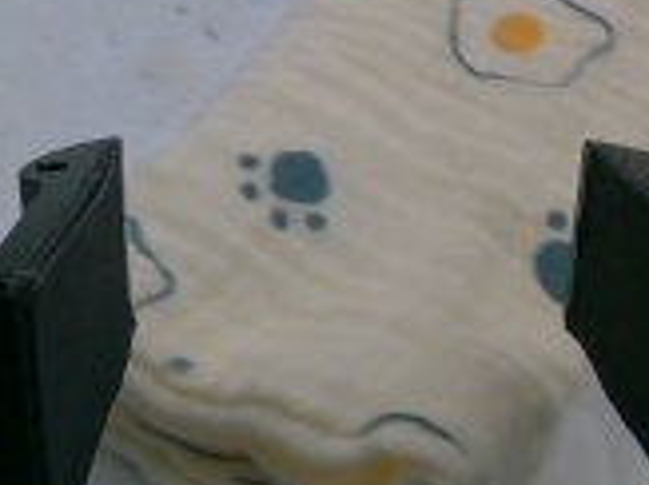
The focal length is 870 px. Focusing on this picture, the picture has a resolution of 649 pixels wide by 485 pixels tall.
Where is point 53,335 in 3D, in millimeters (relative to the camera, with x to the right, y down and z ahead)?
(-23, 8, 73)

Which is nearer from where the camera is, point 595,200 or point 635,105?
point 595,200

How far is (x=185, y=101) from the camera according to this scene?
0.557 ft

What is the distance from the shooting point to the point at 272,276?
4.37 inches

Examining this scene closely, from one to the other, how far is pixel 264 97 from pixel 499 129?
0.122 feet

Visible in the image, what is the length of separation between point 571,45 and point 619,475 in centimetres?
7.1

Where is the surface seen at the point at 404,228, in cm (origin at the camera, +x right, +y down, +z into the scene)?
(1.0, -0.2, 11.7)

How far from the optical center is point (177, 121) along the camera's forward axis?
16.7 centimetres

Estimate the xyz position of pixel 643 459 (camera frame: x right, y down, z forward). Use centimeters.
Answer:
(5.1, 3.4, 14.5)

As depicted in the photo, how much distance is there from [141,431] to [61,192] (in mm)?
54

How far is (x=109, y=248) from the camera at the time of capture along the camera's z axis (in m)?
0.088

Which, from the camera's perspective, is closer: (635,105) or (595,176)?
(595,176)

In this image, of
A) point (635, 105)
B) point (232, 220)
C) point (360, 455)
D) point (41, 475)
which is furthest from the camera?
point (635, 105)

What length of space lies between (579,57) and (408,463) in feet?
0.276

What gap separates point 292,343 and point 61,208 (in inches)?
1.30

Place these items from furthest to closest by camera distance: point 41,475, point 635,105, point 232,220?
point 635,105, point 232,220, point 41,475

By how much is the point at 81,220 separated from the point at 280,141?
0.052 meters

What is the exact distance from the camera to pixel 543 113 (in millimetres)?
137

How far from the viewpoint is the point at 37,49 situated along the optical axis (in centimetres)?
17.2

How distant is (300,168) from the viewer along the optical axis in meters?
0.124

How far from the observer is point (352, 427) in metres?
0.096

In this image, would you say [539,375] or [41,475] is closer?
[41,475]

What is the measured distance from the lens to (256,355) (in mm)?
101
